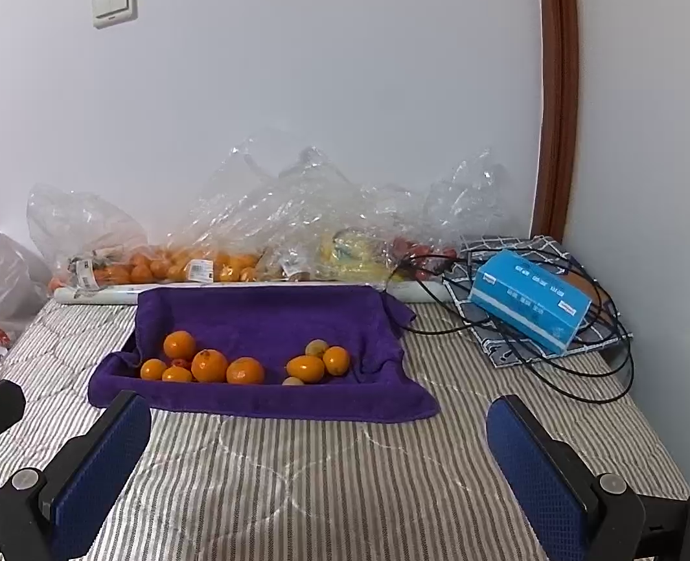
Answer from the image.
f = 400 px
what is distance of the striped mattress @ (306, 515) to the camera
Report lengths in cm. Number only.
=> 30.3
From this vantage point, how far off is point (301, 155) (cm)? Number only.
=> 66.6
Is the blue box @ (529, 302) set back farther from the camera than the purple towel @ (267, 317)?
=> No
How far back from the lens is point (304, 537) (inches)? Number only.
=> 11.2
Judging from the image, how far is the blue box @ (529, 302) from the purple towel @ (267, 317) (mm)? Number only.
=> 358
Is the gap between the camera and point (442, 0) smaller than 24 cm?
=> No
